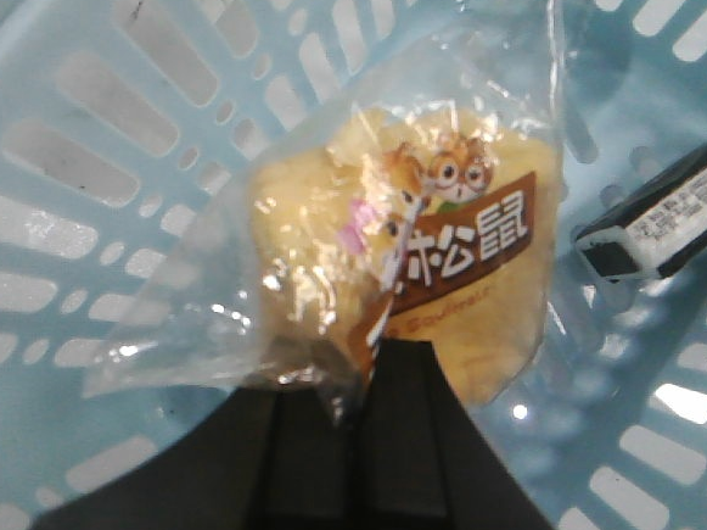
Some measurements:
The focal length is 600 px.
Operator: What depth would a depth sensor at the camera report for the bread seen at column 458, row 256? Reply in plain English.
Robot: That's 5.1 inches.
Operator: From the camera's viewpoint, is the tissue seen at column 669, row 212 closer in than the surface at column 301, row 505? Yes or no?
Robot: No.
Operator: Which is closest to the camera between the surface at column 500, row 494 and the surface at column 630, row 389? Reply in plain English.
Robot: the surface at column 500, row 494
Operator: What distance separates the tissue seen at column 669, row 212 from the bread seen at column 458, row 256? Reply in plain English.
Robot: About 4.6 inches apart.
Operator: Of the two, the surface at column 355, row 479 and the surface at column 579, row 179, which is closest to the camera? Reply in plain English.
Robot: Closer: the surface at column 355, row 479
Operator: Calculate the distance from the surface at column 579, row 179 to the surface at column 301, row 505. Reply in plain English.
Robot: 8.9 inches
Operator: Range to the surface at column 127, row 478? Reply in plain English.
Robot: I'd estimate 2.8 inches.
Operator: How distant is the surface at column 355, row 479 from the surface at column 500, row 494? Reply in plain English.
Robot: Best guess: 0.7 inches.
